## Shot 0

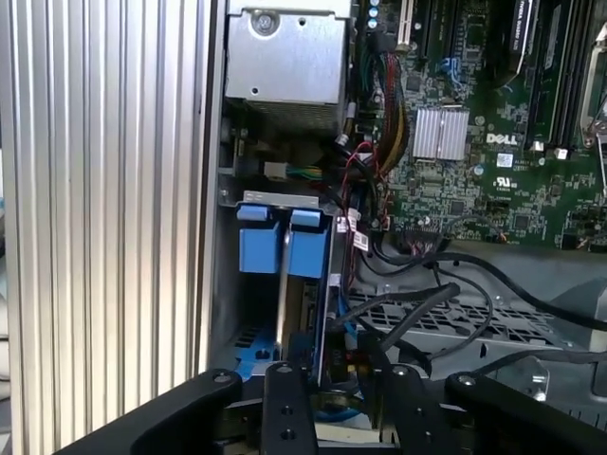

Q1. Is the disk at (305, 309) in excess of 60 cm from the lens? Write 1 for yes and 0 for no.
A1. 0

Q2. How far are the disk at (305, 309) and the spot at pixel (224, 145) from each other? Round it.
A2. ~11 cm

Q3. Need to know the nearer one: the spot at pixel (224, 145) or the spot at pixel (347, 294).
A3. The spot at pixel (224, 145)

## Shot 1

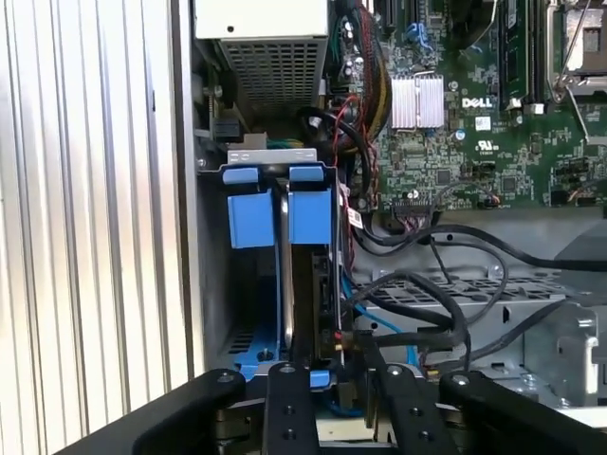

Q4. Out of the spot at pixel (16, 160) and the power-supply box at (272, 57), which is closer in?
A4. The power-supply box at (272, 57)

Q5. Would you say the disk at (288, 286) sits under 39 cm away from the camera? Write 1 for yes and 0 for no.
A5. 1

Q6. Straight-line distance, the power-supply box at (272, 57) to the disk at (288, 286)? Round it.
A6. ~12 cm

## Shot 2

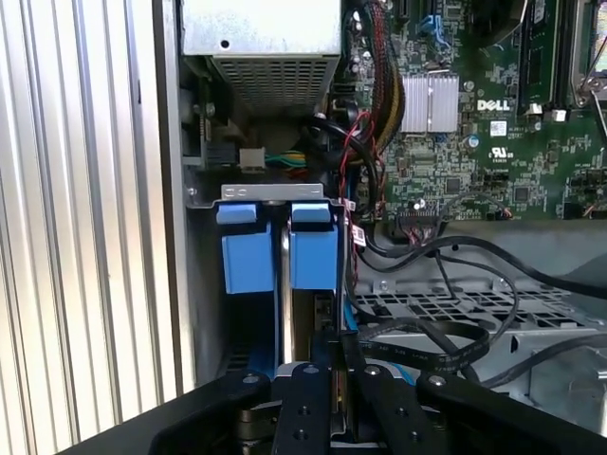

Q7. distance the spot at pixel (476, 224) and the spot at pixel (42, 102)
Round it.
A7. ~37 cm

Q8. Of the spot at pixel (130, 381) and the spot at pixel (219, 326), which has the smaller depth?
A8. The spot at pixel (219, 326)

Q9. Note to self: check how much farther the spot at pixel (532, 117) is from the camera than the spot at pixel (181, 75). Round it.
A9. ~15 cm

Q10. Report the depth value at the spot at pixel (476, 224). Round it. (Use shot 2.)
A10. ~32 cm

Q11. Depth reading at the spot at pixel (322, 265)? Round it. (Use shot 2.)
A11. ~17 cm

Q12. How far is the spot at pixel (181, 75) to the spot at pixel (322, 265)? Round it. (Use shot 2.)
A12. ~10 cm

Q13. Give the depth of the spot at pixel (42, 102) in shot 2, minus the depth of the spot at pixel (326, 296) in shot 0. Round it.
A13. 7 cm

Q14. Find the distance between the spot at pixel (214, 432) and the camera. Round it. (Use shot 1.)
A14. ~10 cm

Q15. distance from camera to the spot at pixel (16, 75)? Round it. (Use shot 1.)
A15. ~33 cm

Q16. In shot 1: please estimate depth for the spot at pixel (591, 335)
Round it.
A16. ~19 cm

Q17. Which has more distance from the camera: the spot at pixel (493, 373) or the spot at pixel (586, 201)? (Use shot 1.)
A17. The spot at pixel (586, 201)

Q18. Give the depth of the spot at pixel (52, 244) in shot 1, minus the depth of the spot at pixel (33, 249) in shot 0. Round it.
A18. -7 cm

